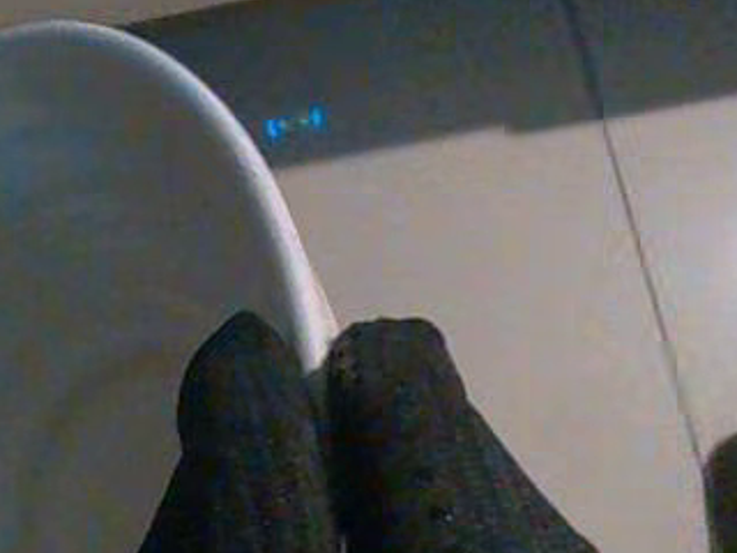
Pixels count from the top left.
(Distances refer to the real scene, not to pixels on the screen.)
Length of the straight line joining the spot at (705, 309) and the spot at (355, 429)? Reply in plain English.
Around 63.3 centimeters.
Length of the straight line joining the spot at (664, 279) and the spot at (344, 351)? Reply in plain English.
Around 61.9 centimeters.
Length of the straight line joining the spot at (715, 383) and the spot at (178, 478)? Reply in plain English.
Around 63.6 centimeters.
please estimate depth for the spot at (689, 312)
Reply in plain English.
The camera is 66.7 centimeters from the spot at (689, 312).
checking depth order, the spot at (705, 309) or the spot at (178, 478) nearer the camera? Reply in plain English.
It's the spot at (178, 478).
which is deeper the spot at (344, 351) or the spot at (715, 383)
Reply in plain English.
The spot at (715, 383) is further.
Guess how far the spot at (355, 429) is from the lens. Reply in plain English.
The spot at (355, 429) sits about 7.8 centimeters away.
